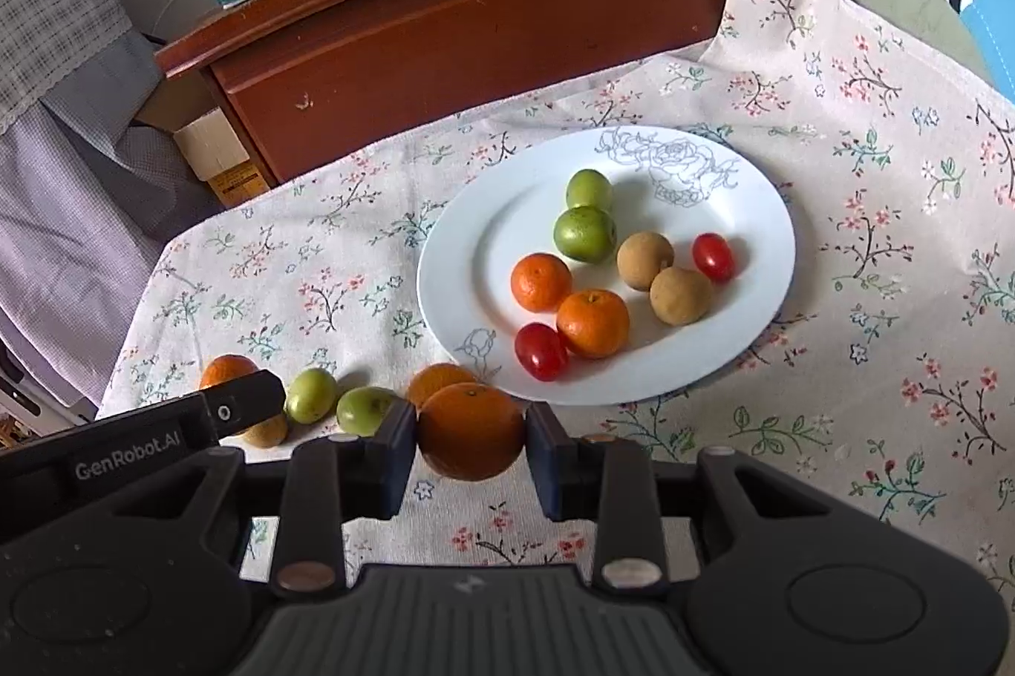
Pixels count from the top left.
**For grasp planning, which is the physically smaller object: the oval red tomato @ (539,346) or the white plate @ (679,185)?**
oval red tomato

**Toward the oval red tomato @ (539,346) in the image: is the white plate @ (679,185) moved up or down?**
down

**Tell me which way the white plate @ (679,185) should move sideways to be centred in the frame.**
left

